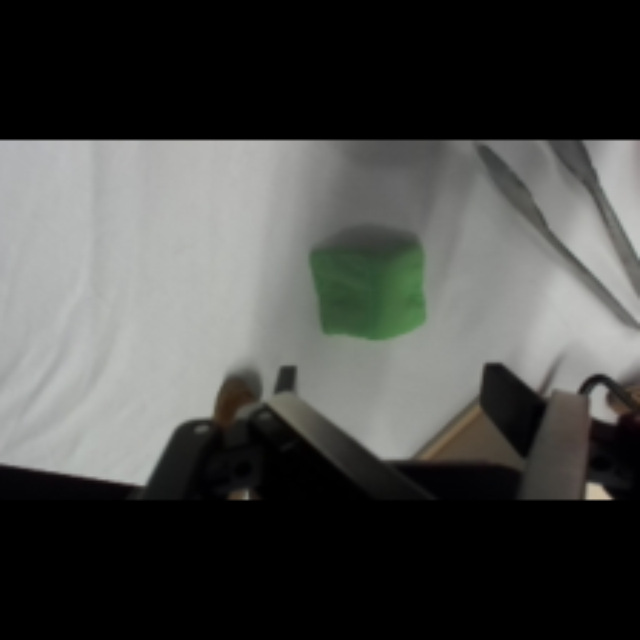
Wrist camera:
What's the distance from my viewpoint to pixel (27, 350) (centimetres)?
about 34.7cm
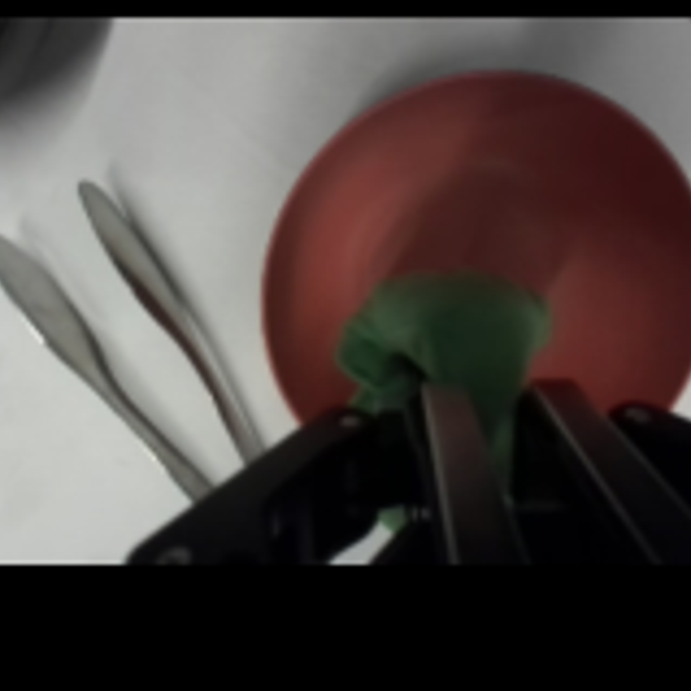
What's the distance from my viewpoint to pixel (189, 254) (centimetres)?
about 25.5cm
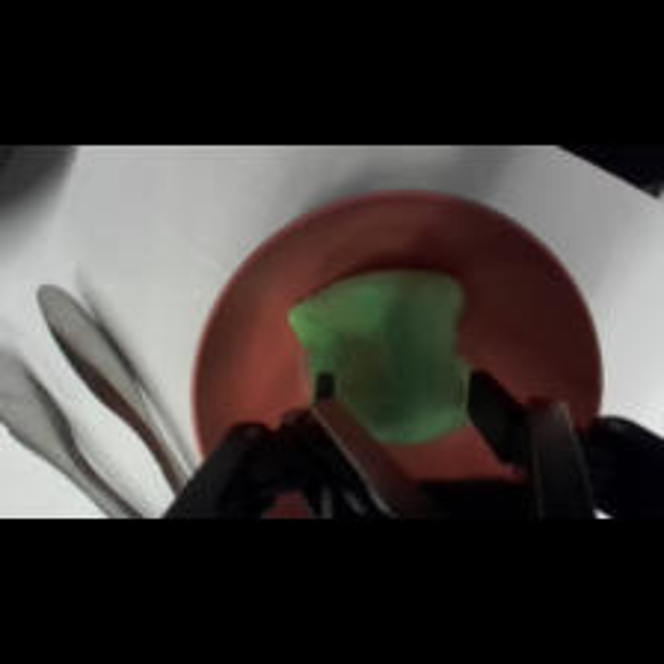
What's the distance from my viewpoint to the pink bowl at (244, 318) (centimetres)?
about 16.1cm
